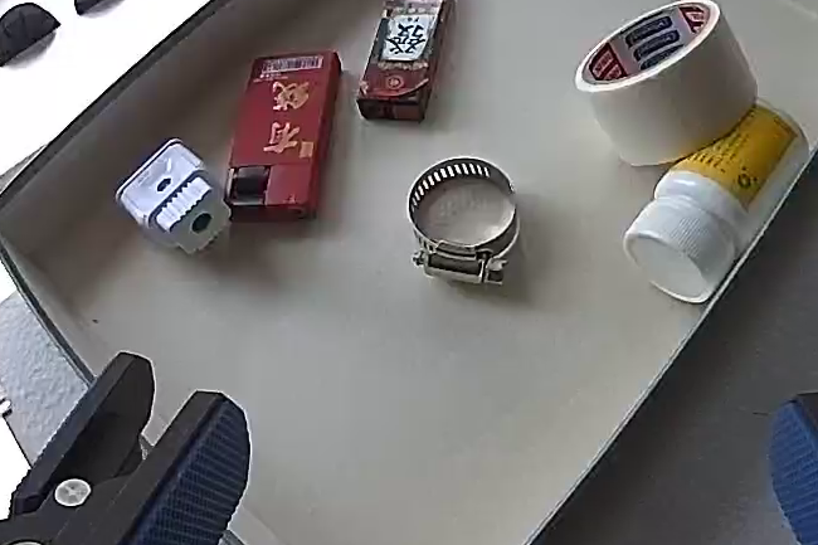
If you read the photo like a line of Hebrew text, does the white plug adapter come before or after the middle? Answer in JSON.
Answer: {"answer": "after"}
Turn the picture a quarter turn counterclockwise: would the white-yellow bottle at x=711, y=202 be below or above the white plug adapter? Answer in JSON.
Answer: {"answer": "above"}
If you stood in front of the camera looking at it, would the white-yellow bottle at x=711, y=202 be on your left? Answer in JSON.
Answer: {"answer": "yes"}
